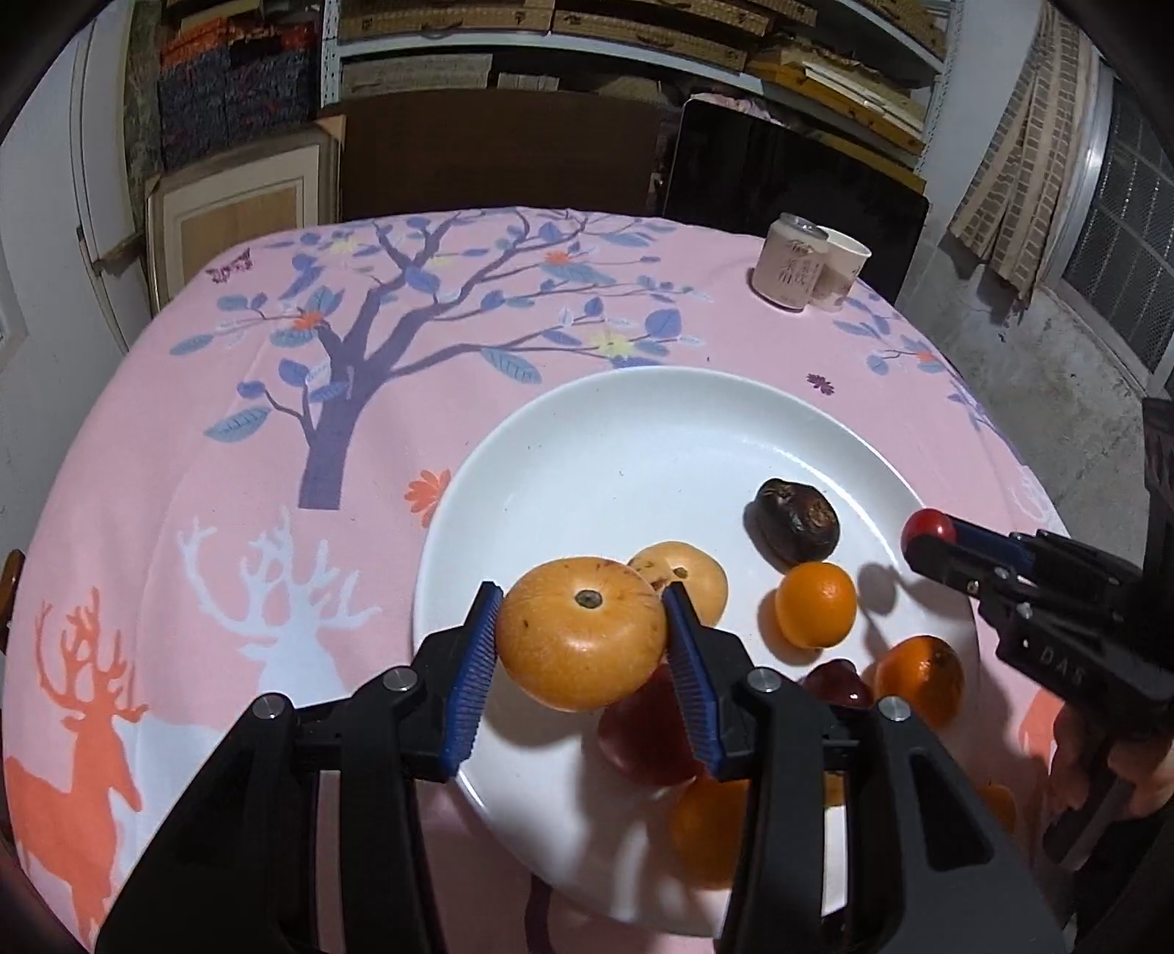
[request] How much is the width of the large yellow-orange fruit?
[reply] ~4.1 centimeters
[request] Which one is more distant from the lens: the large yellow-orange fruit or the white plate?
[reply] The white plate
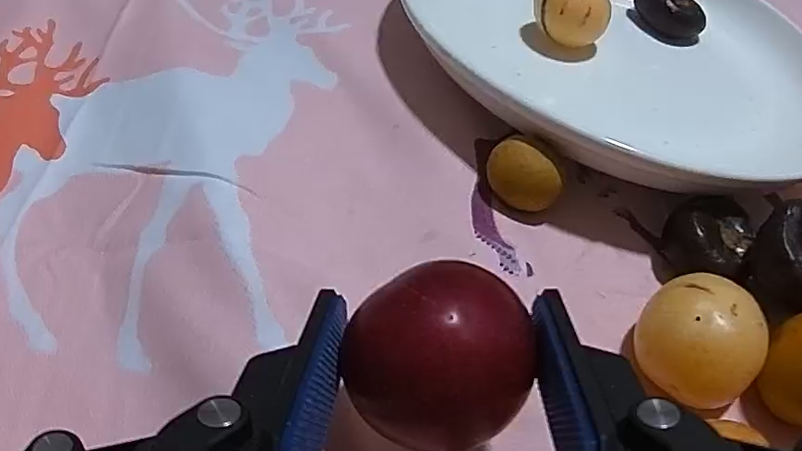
[request] How much is the width of the small yellow fruit near [524, 172]?
[reply] ~3.0 centimeters
[request] Which one is more distant from the lens: the dark fruit near [668, 9] or the dark red plum?
[reply] The dark fruit
